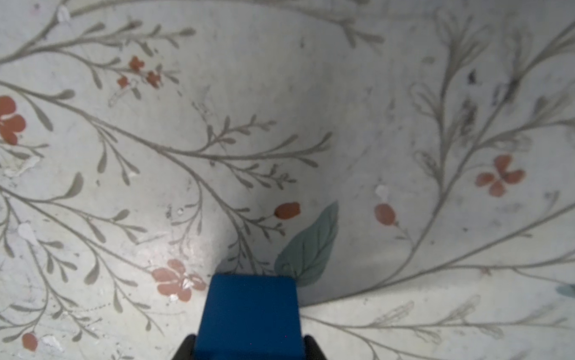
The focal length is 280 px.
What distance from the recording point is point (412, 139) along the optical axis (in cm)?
8.8

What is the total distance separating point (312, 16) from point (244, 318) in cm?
8.1

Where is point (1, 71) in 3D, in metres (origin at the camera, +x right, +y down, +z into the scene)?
(-0.084, -0.030, 0.074)

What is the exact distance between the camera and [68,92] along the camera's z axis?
77 mm

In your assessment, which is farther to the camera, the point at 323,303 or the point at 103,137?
the point at 323,303

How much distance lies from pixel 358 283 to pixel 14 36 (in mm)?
129

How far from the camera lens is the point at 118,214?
0.092m

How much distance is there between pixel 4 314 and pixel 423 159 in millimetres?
172

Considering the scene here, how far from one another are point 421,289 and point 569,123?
0.061 metres

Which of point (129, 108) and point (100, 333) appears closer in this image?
point (129, 108)

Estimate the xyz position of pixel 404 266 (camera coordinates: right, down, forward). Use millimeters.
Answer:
(39, 28, 103)

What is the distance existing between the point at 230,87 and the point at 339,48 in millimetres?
31

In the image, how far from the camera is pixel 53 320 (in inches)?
4.21

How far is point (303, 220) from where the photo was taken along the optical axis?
9.5cm

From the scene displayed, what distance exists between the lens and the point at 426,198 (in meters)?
0.094

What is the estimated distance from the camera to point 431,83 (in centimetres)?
8.3

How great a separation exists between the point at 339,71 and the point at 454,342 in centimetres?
10.4

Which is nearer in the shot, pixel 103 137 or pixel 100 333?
pixel 103 137

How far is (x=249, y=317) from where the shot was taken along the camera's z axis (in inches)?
3.32

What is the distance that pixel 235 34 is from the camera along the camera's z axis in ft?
0.247

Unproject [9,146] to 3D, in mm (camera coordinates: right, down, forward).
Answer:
(-91, -10, 82)
